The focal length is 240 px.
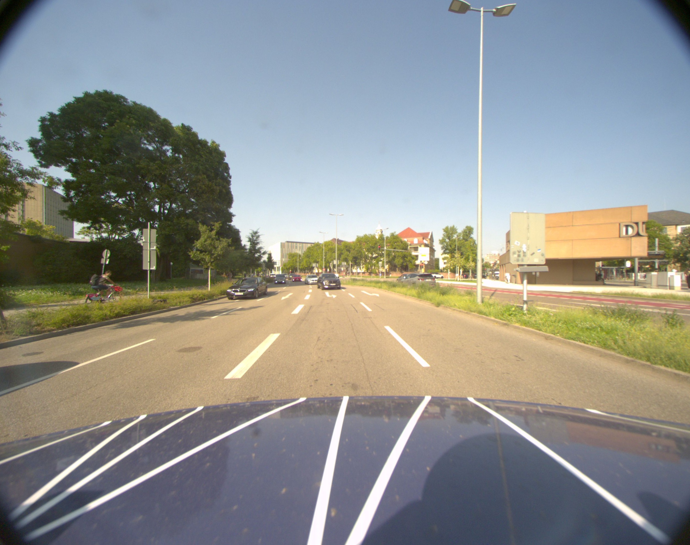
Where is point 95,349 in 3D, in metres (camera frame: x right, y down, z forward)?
(-6.02, 1.79, 5.82)

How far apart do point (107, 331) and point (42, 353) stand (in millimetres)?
2294

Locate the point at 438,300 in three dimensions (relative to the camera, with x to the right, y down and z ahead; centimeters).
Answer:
(395, 108, 1044)

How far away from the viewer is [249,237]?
2828 centimetres

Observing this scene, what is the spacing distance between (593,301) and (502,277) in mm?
32421

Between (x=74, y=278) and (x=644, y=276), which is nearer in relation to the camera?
(x=644, y=276)

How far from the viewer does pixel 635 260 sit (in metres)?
24.8

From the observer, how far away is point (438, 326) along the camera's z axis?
7.35m

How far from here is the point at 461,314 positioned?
8.48 metres

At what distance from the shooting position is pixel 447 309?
978 cm

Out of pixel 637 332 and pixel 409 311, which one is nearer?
pixel 637 332

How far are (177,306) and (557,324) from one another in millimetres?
14975

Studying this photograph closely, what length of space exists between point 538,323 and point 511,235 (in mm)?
2737

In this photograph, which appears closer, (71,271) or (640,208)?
(640,208)

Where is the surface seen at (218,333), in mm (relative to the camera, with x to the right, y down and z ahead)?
(-3821, 1734, 7234)

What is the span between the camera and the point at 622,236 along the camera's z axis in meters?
22.7

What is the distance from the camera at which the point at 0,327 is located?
6.00 meters

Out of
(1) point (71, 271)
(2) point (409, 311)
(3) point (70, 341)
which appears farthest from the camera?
(1) point (71, 271)

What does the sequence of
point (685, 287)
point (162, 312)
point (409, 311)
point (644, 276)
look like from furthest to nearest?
point (644, 276) > point (685, 287) > point (162, 312) > point (409, 311)

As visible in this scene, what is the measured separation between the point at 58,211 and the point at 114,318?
90.5 feet

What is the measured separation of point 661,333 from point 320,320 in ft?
28.3

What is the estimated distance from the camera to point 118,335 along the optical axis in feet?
23.7

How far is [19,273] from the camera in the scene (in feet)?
64.8
